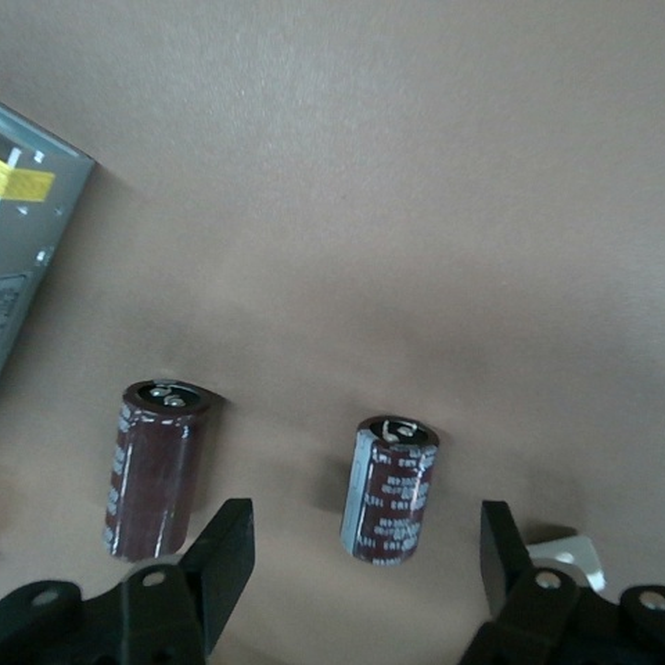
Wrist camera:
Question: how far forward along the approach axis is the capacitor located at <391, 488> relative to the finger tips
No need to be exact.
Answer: about 23 mm

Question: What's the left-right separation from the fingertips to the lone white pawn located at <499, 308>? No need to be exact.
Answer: lone white pawn not visible

